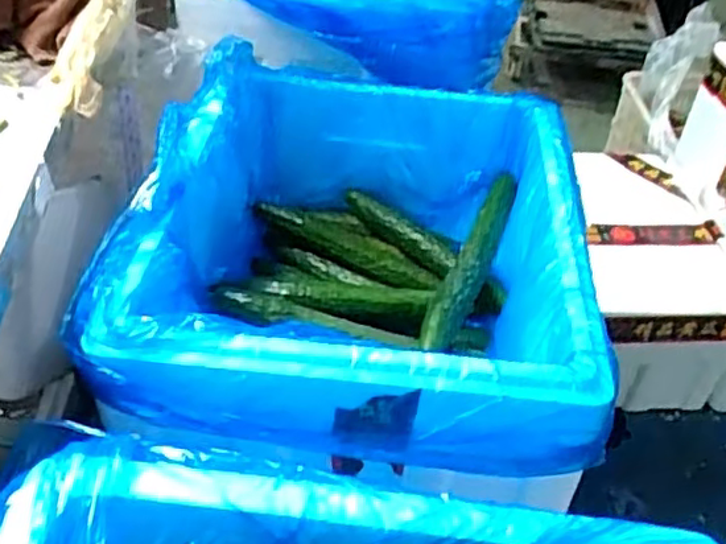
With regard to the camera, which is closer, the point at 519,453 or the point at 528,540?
the point at 528,540

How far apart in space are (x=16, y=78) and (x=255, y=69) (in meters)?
0.265

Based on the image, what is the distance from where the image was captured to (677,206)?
1.347 m

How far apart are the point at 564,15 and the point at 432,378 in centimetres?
230.0

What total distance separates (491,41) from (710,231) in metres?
0.584

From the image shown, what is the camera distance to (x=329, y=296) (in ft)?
2.572

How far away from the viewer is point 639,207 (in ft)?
4.396

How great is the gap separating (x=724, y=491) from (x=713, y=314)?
31.9cm

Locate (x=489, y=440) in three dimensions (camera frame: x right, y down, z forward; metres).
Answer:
(0.090, 0.121, 0.553)

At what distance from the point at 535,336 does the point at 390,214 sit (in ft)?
1.025

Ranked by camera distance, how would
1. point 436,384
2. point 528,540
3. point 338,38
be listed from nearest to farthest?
point 528,540
point 436,384
point 338,38

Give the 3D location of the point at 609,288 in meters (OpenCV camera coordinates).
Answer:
(0.372, 0.025, 1.166)

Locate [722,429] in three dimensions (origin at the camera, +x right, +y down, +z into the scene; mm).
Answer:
(601, 263, 1290)

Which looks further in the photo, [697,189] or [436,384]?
[697,189]

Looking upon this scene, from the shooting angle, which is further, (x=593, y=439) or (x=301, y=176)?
(x=301, y=176)

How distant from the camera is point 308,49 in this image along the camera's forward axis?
37.36 inches

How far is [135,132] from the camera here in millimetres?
867

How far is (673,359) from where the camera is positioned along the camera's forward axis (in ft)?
4.001

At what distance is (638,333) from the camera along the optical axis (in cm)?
117.4

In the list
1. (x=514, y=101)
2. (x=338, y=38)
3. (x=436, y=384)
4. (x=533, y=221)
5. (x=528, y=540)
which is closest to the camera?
(x=528, y=540)

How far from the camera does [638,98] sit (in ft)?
5.520

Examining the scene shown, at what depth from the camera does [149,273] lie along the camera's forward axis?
60.8 cm

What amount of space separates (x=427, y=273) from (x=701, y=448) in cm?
72.5
